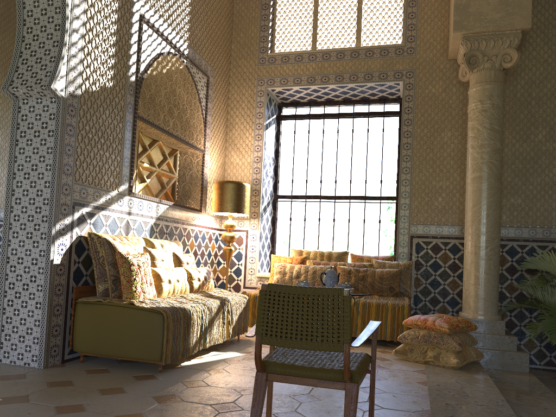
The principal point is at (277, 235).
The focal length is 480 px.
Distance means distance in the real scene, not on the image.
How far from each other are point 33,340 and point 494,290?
6858mm

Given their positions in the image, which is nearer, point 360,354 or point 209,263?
point 360,354

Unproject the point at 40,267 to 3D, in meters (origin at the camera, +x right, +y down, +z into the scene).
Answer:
(-2.70, 0.37, 5.48)

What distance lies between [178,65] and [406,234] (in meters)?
5.18

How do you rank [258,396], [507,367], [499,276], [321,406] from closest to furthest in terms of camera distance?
[258,396] < [321,406] < [507,367] < [499,276]

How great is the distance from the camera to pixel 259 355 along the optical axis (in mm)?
3266

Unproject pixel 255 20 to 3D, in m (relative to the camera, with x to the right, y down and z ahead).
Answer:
(-0.49, -4.64, 10.37)

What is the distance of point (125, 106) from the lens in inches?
267

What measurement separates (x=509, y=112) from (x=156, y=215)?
664cm

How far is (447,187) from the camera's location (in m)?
9.11

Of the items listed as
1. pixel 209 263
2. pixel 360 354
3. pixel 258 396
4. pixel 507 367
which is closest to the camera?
pixel 258 396

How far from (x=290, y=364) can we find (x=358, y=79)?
7646 millimetres

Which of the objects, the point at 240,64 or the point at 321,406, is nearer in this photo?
the point at 321,406

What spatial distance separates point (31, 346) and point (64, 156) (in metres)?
2.21

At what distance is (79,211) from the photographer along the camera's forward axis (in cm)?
592

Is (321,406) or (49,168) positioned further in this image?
(49,168)

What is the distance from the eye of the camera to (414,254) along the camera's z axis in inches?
362

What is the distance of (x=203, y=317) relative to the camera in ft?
20.7

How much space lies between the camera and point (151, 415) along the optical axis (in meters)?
4.06

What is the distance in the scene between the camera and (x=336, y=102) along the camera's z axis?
10762mm

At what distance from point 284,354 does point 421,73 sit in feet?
24.7

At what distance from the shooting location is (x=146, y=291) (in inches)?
235

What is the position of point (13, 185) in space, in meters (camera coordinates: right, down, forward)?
(-3.11, -0.59, 5.66)
